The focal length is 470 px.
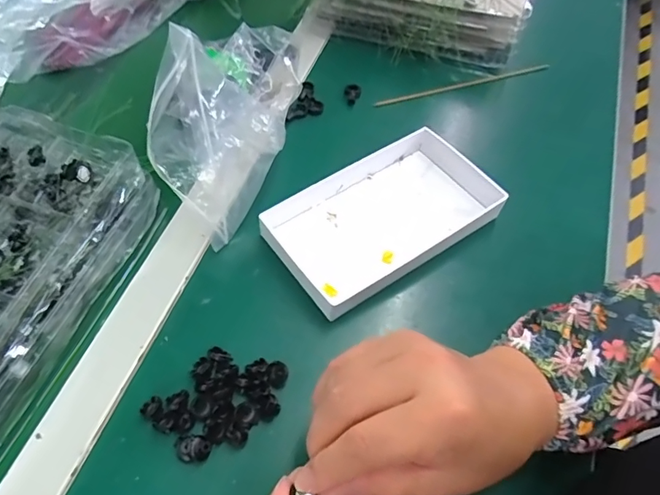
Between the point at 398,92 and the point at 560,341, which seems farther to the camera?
the point at 398,92

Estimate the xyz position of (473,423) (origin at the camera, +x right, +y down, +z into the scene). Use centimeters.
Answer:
(5.7, 7.0, 19.0)

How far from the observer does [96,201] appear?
0.365 metres

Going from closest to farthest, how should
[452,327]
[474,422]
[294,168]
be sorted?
[474,422], [452,327], [294,168]

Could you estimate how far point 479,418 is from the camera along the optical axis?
0.630ft

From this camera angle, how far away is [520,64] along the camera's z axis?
1.721ft

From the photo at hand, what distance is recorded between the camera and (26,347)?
12.66 inches

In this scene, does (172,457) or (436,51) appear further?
(436,51)

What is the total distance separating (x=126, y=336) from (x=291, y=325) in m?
0.121

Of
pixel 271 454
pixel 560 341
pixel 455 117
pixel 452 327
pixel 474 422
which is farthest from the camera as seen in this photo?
pixel 455 117

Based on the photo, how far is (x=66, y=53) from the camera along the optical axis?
0.502 m

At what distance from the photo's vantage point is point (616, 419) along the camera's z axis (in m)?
0.254

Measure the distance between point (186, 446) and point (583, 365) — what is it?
0.234 meters

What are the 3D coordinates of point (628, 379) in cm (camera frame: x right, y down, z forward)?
(16.1, 7.3, 26.9)

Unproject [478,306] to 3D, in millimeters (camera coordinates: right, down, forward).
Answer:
(111, 46, 366)

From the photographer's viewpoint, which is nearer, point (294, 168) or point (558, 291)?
point (558, 291)

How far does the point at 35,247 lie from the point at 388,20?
406 mm

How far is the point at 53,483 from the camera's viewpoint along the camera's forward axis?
10.84 inches

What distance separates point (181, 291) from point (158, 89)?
6.03 inches

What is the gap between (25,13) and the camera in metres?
0.508

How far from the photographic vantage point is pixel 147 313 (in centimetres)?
34.1

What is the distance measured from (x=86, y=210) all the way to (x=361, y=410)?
0.280 meters

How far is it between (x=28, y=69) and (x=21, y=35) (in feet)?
0.109
